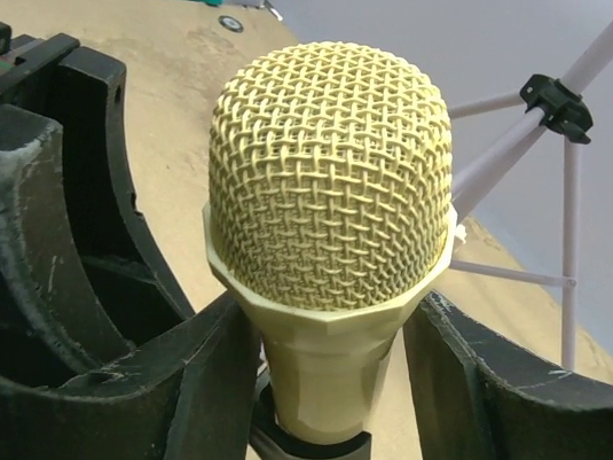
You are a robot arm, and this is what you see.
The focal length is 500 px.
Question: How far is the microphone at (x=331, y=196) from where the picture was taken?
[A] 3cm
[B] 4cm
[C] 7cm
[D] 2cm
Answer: [C] 7cm

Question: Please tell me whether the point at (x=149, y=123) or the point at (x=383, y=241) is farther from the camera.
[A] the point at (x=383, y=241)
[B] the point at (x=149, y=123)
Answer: [B] the point at (x=149, y=123)

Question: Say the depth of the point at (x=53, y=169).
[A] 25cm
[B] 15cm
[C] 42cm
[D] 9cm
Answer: [D] 9cm

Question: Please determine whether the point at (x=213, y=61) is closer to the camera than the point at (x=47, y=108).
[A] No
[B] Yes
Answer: [A] No

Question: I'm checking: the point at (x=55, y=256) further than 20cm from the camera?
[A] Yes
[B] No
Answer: [B] No

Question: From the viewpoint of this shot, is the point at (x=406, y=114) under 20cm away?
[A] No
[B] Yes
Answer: [B] Yes

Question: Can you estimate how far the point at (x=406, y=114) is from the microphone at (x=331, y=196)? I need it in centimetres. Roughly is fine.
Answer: 2cm

